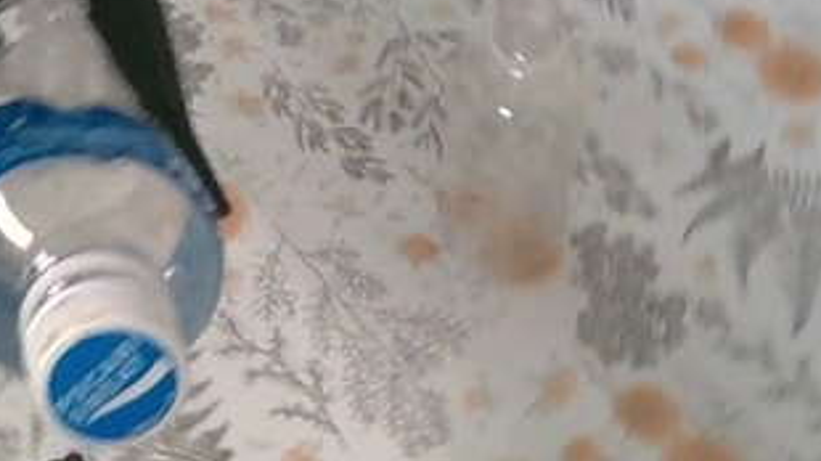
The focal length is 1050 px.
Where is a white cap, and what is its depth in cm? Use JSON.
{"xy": [96, 321], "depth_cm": 18.8}
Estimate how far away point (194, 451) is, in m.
0.518
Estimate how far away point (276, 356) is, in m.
0.536
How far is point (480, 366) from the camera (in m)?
0.523
